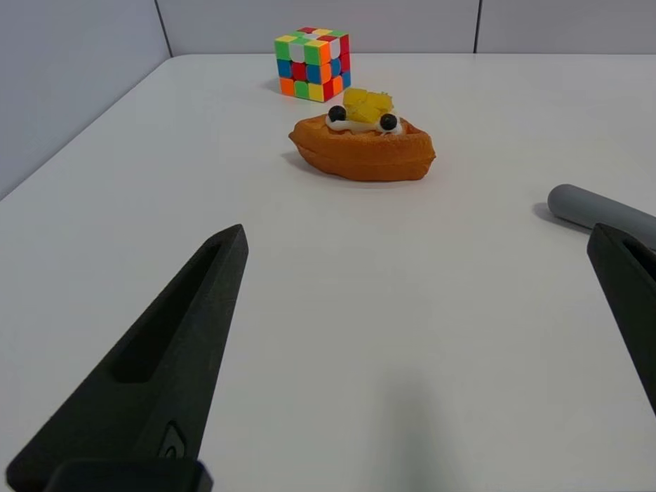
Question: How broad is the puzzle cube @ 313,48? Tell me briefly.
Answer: It's about 75 mm across.

